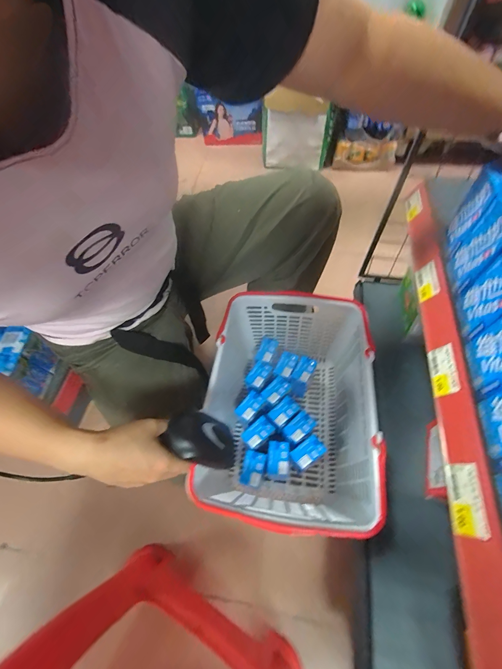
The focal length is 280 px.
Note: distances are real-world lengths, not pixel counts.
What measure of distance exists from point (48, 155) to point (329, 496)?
2.332 feet

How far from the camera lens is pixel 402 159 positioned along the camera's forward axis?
1.246 m

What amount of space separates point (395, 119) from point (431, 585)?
2.145 ft

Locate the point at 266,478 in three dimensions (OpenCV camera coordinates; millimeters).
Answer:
(35, 325, 627)

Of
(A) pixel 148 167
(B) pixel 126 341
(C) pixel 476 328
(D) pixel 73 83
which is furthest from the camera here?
(B) pixel 126 341

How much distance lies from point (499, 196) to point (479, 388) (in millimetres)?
211

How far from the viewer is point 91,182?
7.98 inches

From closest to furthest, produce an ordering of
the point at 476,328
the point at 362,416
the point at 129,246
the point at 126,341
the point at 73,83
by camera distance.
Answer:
1. the point at 73,83
2. the point at 129,246
3. the point at 476,328
4. the point at 126,341
5. the point at 362,416

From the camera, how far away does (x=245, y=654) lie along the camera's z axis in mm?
404

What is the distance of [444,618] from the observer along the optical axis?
0.415 m

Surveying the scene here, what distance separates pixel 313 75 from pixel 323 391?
627 mm

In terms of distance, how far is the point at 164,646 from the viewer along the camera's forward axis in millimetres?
610

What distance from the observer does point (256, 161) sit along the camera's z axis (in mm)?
1435

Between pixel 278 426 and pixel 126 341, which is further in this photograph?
pixel 278 426

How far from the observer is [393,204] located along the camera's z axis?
567 mm

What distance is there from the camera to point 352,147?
1.229m

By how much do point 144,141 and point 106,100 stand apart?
37mm

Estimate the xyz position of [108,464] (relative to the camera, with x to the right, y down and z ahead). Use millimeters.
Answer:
(-160, 145, 310)

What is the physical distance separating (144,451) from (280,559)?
19.04 inches

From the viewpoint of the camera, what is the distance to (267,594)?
0.549 metres

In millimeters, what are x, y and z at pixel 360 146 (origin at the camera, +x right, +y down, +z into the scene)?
(474, -820, 1205)

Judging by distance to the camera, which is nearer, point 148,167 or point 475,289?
point 148,167

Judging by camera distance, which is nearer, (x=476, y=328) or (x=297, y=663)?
(x=476, y=328)
